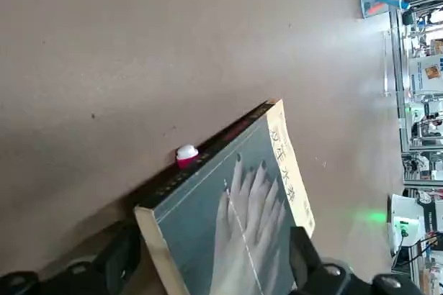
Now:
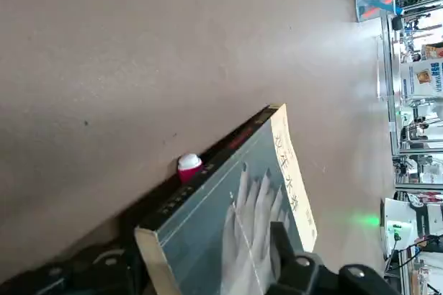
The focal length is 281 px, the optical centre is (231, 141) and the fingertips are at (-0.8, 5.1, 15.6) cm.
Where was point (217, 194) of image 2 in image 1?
[212, 181]
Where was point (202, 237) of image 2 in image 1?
[196, 218]
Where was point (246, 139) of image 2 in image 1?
[241, 132]
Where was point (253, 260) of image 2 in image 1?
[246, 243]
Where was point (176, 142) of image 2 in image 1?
[175, 134]
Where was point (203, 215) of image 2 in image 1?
[197, 198]
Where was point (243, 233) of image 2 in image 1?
[237, 218]
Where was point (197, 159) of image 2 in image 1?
[194, 150]
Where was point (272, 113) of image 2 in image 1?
[269, 108]
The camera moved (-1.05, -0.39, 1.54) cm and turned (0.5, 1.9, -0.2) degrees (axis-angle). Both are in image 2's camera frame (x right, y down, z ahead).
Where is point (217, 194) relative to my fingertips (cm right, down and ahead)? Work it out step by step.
Match in image 1: (212, 181)
Lens distortion: small
With the camera's turn undone = (212, 181) rotated by (-0.5, -1.9, 0.2) degrees = (202, 184)
Parallax in x = 202 - 217 = -15 px
Pixels from centre = 202 - 231 = -29 px
Depth = (focal length * move right - pixels from centre * move ahead) / parallax = (281 * (-1.05) - (-29) * 1.54) / (-15) = (-295.05 - (-44.66)) / (-15) = -250.39 / (-15) = 16.7 cm
Right of the camera = (x - centre x) * depth / focal length = (217 - 231) * 16.7 / 281 = -0.8 cm
Down from the camera = (y - centre y) * depth / focal length = (194 - 141) * 16.7 / 281 = 3.1 cm
From the fingertips = (right, down, depth) - fingertips = (-0.8, 3.1, 16.7) - (-0.8, 5.1, 15.6) = (0.0, -2.0, 1.1) cm
Between the fingers? maybe
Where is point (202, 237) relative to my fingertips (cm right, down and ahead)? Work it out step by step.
Match in image 1: (196, 218)
Lens distortion: small
With the camera's turn undone = (196, 218) rotated by (-0.5, -1.9, 0.2) degrees = (186, 221)
Parallax in x = 186 - 202 = -16 px
Pixels from centre = 186 - 231 = -45 px
Depth = (focal length * move right - pixels from centre * move ahead) / parallax = (281 * (-1.05) - (-45) * 1.54) / (-16) = (-295.05 - (-69.3)) / (-16) = -225.75 / (-16) = 14.1 cm
Right of the camera = (x - centre x) * depth / focal length = (202 - 231) * 14.1 / 281 = -1.5 cm
Down from the camera = (y - centre y) * depth / focal length = (237 - 141) * 14.1 / 281 = 4.8 cm
From the fingertips = (right, down, depth) - fingertips = (-1.5, 4.8, 14.1) - (-0.8, 5.1, 15.6) = (-0.7, -0.3, -1.5) cm
Between the fingers? yes
